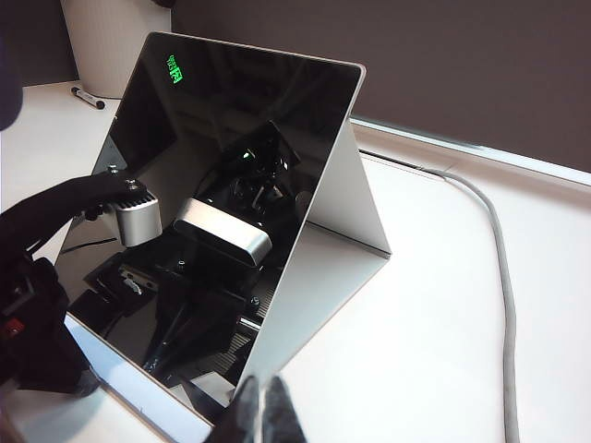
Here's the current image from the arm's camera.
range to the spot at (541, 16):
57.2 cm
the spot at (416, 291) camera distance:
37.2 cm
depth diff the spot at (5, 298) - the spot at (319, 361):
-9.5 cm
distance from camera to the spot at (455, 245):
44.5 cm
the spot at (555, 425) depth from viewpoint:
25.8 cm
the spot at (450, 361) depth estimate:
30.1 cm
